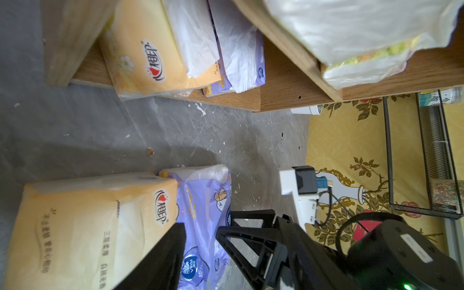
Question: If only the left half of the picture were blacked out, would the pale yellow pack at (x=147, y=70) be mostly blacked out too?
Answer: Yes.

Question: If the pale yellow pack at (x=147, y=70) and the lavender plastic-wrapped tissue pack at (x=203, y=183) swapped places, would the pale yellow pack at (x=147, y=70) end up farther from the camera than it is now?
Answer: Yes.

Question: For a time-of-flight sensor at the lens, would the pale yellow pack at (x=147, y=70) or the lavender plastic-wrapped tissue pack at (x=203, y=183) return its echo later? Answer the lavender plastic-wrapped tissue pack at (x=203, y=183) or the pale yellow pack at (x=147, y=70).
Answer: The lavender plastic-wrapped tissue pack.

Question: After a vertical cut through the gripper's center, which piece, left or right, should I keep to hold on to the pale yellow pack at (x=147, y=70)?
Answer: Left.

